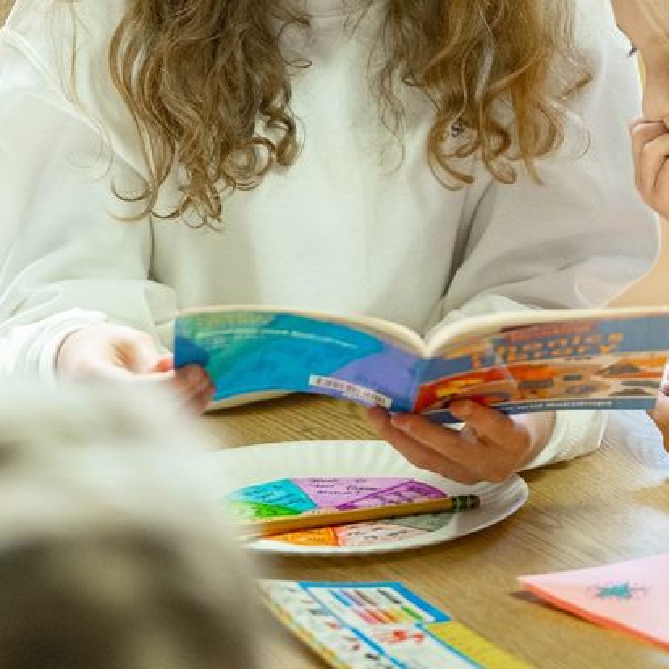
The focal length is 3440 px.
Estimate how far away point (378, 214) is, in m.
2.169
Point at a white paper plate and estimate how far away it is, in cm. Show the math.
Pixel: (361, 464)
Endpoints: (206, 464), (519, 506)
Size in the image = √((519 - 206)² + (506 - 464)²) = 316 px
Physical size ≈ 17.9 cm
Distance = focal length · physical size / size in the image = 3440 · 17.9 / 316 = 194.9 cm
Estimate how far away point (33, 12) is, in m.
2.118
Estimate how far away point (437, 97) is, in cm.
215.3
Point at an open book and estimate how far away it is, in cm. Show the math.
Pixel: (433, 364)
Endpoints: (175, 351), (663, 364)
Size in the image = √((663 - 175)² + (364 - 351)²) = 488 px
Physical size ≈ 25.8 cm
Distance = focal length · physical size / size in the image = 3440 · 25.8 / 488 = 181.9 cm
